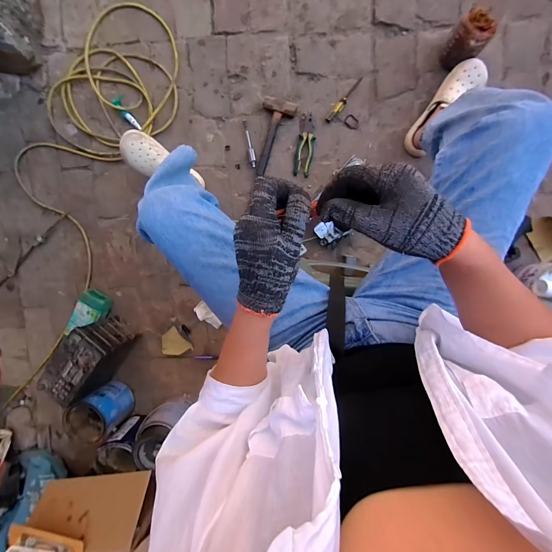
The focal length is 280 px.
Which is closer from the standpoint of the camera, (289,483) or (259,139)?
(289,483)

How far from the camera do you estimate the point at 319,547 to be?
16.0 cm

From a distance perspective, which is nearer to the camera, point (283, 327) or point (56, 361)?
point (283, 327)

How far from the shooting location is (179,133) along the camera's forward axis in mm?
911

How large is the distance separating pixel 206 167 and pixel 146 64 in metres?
0.369

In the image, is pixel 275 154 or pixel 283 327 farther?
pixel 275 154

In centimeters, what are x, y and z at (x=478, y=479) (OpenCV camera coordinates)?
(12.5, 12.5, 17.4)

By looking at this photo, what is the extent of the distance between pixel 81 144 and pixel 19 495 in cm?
127.7

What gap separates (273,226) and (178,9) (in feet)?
3.310

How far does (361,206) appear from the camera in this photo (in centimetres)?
26.2

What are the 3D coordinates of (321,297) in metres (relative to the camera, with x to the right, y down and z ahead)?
(0.087, 0.041, 0.544)

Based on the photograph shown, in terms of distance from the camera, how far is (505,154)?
1.385 feet

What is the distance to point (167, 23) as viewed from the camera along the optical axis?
2.853ft

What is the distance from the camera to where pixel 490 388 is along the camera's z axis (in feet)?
0.779

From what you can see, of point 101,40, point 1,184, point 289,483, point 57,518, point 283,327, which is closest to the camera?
point 289,483

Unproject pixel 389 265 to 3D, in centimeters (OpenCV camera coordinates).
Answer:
(21.4, -1.9, 53.4)

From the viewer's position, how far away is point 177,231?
1.565 feet

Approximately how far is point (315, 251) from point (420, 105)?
1.752 ft

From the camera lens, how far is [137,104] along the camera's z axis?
2.978 ft

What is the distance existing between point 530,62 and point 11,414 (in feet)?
6.995

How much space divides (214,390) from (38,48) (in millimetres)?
1204

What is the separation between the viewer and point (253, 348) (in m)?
0.330

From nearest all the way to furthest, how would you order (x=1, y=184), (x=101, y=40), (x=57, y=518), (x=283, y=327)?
1. (x=283, y=327)
2. (x=57, y=518)
3. (x=101, y=40)
4. (x=1, y=184)
